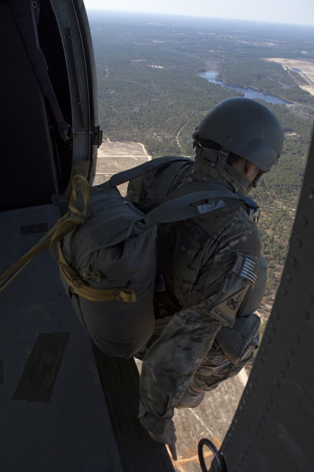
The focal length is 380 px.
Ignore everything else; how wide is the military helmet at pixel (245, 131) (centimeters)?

roughly 19.4 centimeters

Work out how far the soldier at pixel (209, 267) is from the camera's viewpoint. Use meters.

It's 1.128 meters away.

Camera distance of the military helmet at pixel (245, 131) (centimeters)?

About 128.5 centimeters.

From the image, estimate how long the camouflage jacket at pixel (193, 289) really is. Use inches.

About 31.0 inches.

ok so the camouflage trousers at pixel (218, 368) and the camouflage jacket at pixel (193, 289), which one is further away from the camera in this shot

Looks like the camouflage trousers.

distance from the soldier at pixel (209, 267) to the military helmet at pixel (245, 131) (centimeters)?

Close to 49.4 centimeters.

